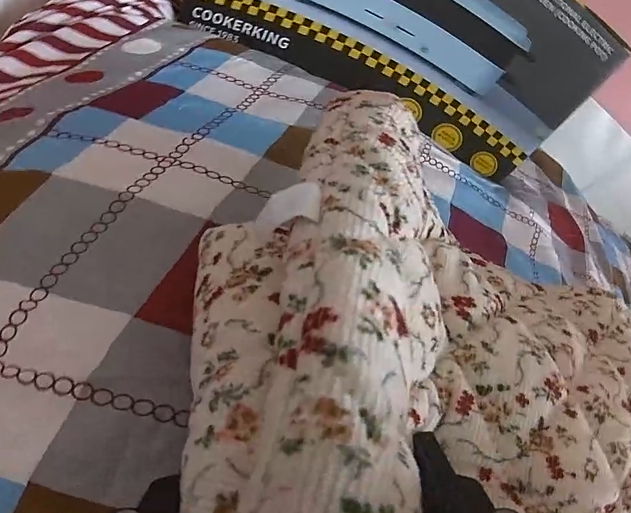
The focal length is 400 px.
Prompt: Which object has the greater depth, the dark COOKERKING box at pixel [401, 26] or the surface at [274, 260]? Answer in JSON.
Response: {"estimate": "dark COOKERKING box at pixel [401, 26]"}

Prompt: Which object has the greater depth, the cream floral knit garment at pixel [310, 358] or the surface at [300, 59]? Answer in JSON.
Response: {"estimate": "surface at [300, 59]"}

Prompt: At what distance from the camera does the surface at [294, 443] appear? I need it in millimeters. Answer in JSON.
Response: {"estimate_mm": 73}

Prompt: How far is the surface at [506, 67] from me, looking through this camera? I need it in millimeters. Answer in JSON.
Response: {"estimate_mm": 346}

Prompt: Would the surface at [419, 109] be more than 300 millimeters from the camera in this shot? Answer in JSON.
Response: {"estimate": true}

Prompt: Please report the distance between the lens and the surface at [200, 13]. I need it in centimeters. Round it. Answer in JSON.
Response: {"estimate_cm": 37}

